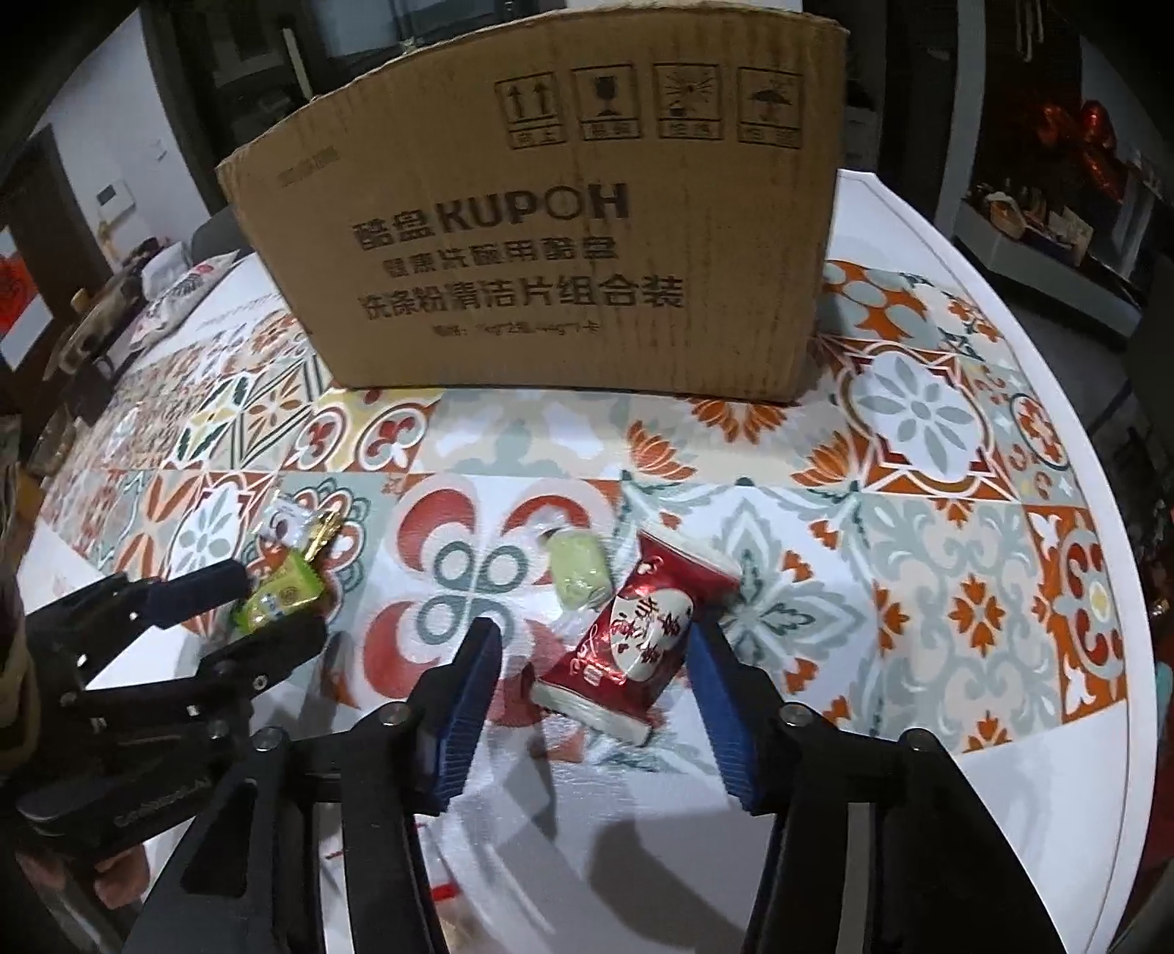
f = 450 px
> Of the left or right border of the picture, which does the green packet at column 291, row 588 sit nearer to?
1: left 2: right
1
> Would a block dropped immediately to the image-left of the green packet at column 291, row 588 crowd the space between the green packet at column 291, row 588 and the pale green candy at column 580, row 574?
1: no 2: yes
1
